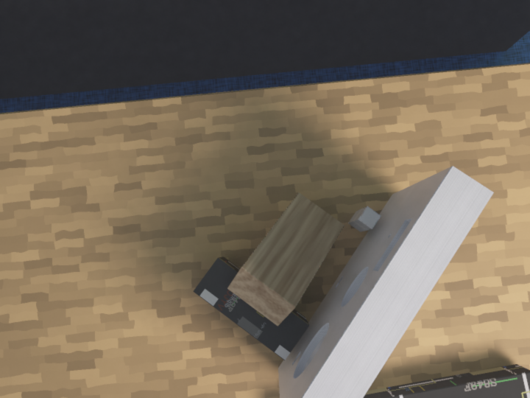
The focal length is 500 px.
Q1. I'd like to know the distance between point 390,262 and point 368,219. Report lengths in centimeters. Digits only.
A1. 10.6

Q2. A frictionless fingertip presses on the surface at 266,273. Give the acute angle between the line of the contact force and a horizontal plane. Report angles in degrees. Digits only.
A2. 51

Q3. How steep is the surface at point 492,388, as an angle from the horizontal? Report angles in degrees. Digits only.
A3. 0

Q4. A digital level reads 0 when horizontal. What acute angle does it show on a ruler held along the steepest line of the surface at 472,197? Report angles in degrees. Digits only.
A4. 0

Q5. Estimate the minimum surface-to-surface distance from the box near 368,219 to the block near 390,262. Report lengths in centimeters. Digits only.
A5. 0.6

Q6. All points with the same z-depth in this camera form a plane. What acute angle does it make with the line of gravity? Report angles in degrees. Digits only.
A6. 84

